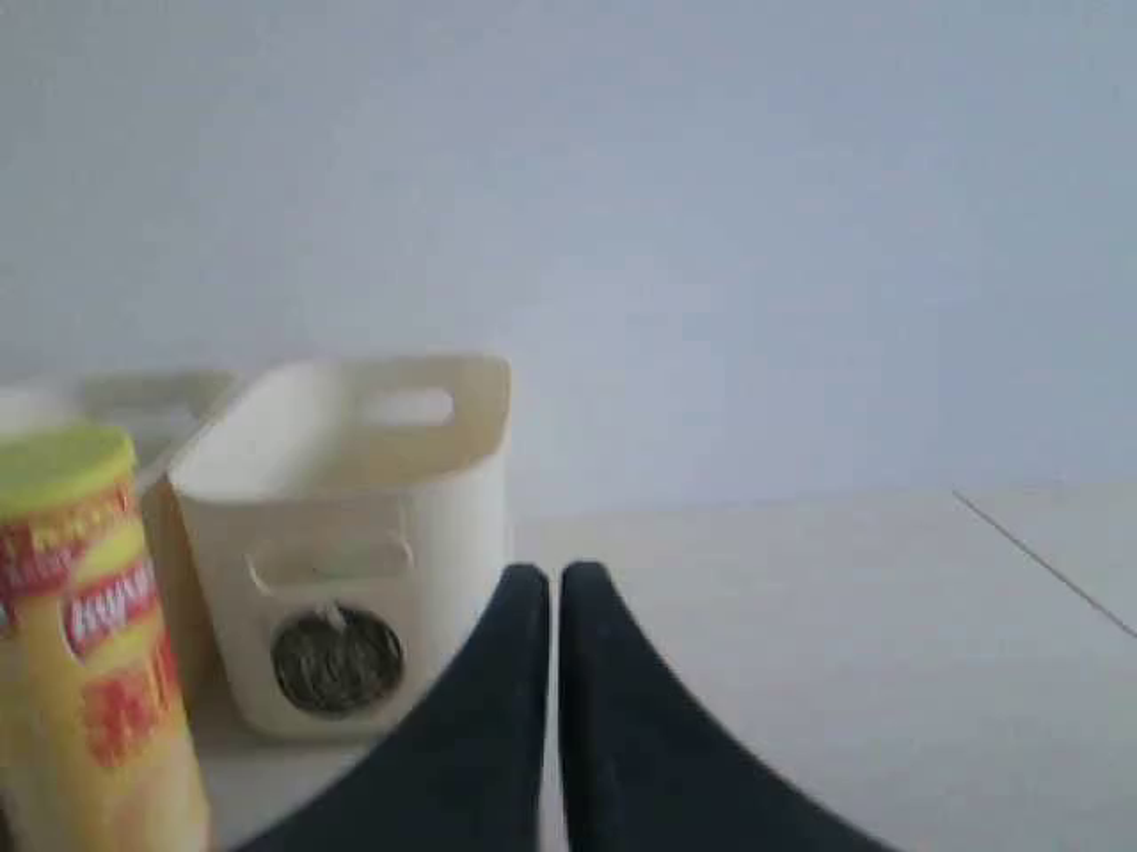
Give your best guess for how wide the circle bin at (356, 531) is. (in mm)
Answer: 165 mm
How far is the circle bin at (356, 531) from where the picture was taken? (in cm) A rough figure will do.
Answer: 43 cm
